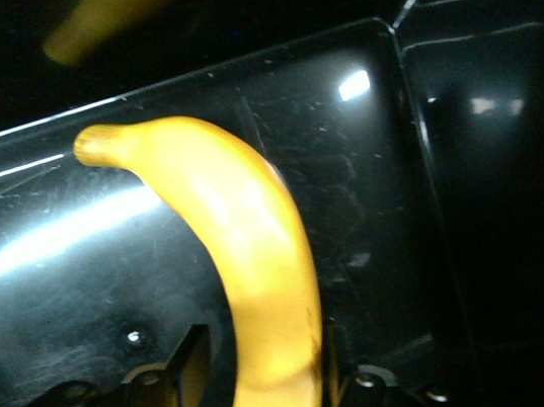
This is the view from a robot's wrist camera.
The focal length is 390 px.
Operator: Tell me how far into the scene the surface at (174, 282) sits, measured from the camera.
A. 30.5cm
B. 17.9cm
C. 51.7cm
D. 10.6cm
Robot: B.
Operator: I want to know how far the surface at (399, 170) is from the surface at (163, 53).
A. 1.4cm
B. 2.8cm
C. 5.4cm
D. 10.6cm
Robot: D.
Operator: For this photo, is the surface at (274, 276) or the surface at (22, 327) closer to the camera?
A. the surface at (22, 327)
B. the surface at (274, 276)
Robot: B.
